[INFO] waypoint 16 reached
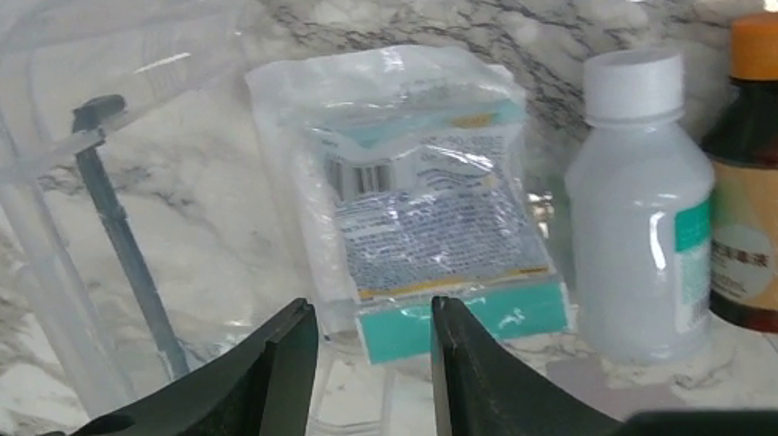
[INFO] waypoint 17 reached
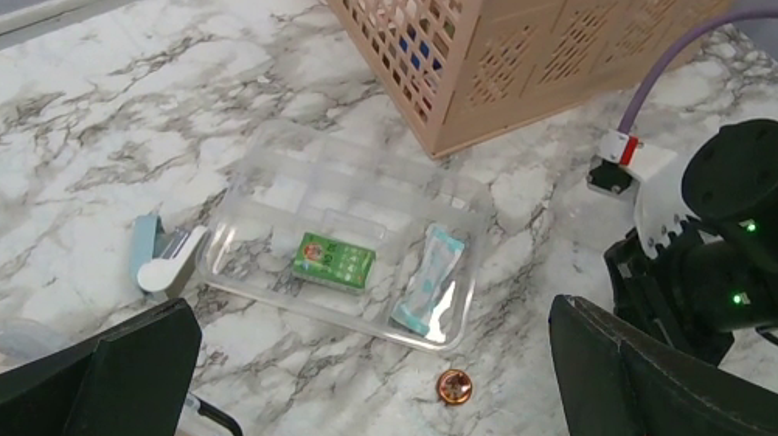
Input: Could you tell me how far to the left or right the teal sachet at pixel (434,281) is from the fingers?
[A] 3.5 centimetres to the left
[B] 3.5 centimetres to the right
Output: [B] 3.5 centimetres to the right
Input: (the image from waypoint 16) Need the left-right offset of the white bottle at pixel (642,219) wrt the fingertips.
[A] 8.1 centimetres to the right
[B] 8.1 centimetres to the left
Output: [A] 8.1 centimetres to the right
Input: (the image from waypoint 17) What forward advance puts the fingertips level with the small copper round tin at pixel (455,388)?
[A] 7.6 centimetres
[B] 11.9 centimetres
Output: [B] 11.9 centimetres
